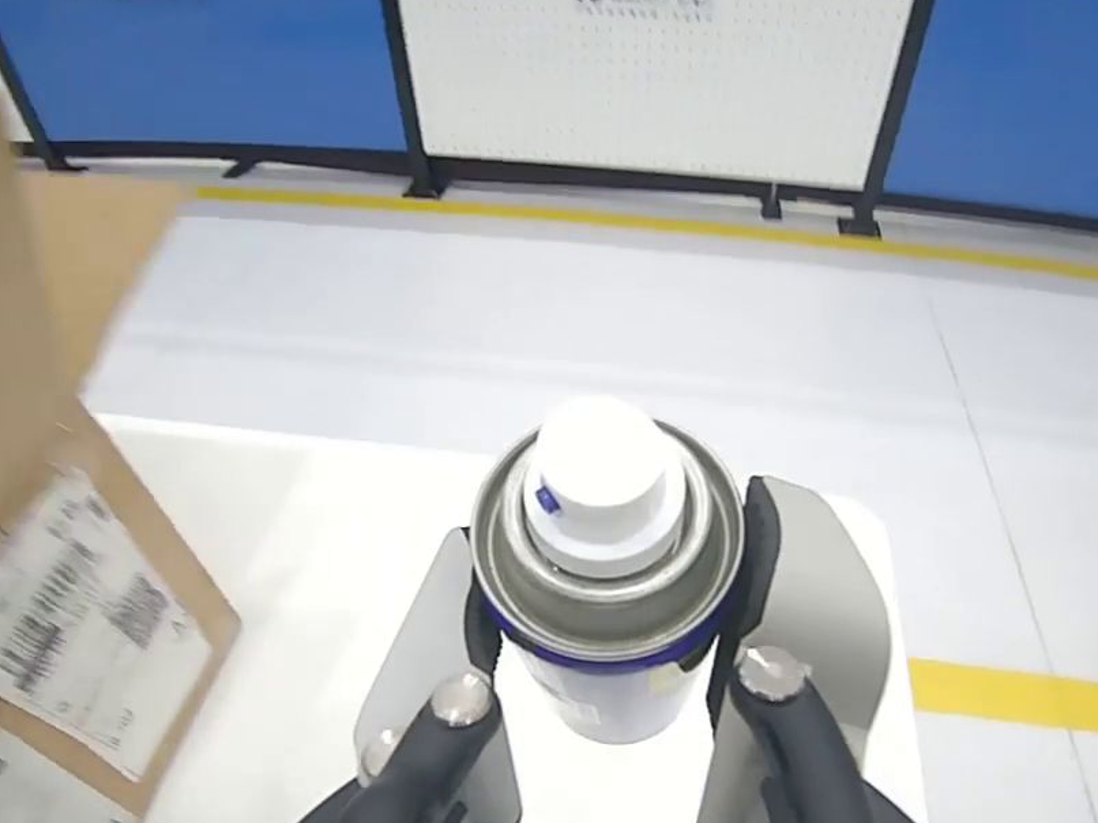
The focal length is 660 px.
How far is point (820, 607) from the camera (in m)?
0.093
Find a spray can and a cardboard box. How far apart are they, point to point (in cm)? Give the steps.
Spray can: at (609, 532), depth ~ 8.9 cm
Cardboard box: at (4, 637), depth ~ 23.2 cm
Gap across the image ~ 23.5 cm
Depth gap = 23.2 - 8.9 = 14.3 cm
Straight-line distance = sqrt(gap across the image**2 + depth gap**2) = sqrt(23.5**2 + 14.3**2) = 27.5 cm
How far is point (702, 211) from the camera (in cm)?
207.2
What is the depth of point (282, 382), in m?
1.473
